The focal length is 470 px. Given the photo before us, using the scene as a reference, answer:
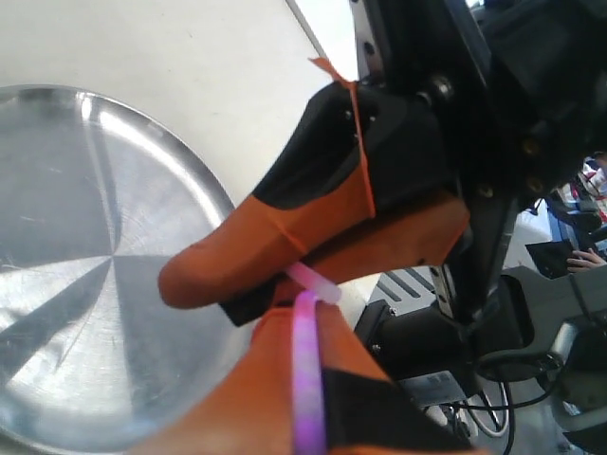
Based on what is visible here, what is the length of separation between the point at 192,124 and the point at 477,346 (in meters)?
0.358

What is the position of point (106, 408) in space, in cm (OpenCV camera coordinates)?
(-12.1, 12.5, 29.2)

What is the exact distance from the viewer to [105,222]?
0.349m

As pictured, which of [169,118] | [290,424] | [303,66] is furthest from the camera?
[303,66]

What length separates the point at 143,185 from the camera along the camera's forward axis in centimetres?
38.9

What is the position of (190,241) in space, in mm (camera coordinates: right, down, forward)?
(-97, 30, 404)

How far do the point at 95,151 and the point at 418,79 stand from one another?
0.294 m

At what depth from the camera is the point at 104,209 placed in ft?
1.157

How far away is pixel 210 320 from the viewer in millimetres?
384

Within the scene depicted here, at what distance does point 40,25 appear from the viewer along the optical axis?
1.244 feet

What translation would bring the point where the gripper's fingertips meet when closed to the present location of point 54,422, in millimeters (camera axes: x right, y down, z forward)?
(-141, 90, 145)

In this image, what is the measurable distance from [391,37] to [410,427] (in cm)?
11.0

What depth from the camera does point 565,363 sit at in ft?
1.452

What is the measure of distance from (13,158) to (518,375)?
0.474m

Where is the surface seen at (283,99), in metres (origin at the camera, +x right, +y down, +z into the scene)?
(-0.026, -0.148, 0.645)

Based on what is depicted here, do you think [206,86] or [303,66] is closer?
[206,86]

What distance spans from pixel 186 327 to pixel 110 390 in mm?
76

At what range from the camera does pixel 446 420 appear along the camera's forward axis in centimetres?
54.4

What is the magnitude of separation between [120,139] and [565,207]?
145.5cm

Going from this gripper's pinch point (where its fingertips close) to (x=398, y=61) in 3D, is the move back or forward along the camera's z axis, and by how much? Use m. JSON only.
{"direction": "forward", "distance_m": 0.024}

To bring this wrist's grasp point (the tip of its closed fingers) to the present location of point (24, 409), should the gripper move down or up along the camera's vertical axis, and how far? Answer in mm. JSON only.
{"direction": "down", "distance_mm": 79}

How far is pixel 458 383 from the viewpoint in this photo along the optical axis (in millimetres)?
487

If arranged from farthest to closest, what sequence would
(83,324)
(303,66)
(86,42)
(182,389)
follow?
(303,66)
(86,42)
(182,389)
(83,324)

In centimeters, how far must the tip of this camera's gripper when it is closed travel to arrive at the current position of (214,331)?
28.2

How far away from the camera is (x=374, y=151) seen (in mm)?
146

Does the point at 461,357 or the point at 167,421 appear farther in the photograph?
the point at 461,357

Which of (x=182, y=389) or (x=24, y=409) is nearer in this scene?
(x=24, y=409)
